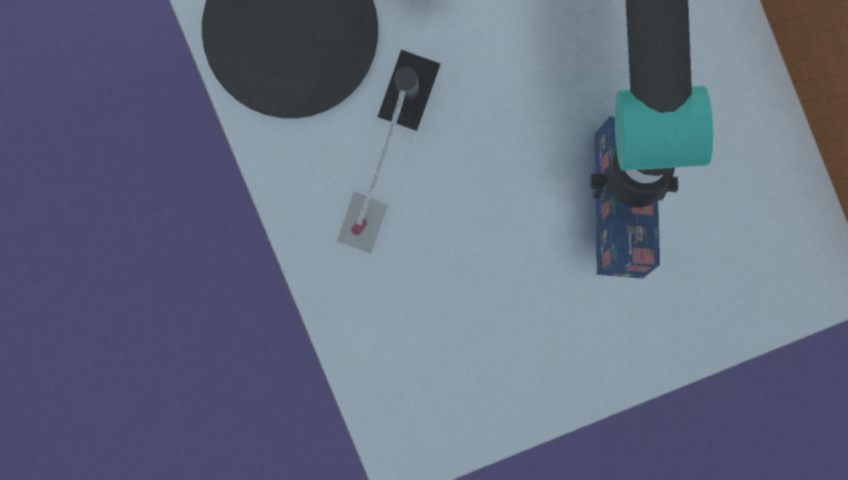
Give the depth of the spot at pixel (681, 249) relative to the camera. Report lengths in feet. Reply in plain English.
Its depth is about 8 ft.

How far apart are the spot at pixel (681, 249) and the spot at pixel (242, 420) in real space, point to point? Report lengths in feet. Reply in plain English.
Around 4 ft.

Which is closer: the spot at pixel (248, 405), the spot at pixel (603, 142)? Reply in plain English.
Looks like the spot at pixel (603, 142).

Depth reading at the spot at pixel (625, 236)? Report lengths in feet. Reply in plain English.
Roughly 7 ft.

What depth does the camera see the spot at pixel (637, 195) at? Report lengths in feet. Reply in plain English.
Roughly 7 ft.

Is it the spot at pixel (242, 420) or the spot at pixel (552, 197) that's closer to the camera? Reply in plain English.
The spot at pixel (552, 197), I think.

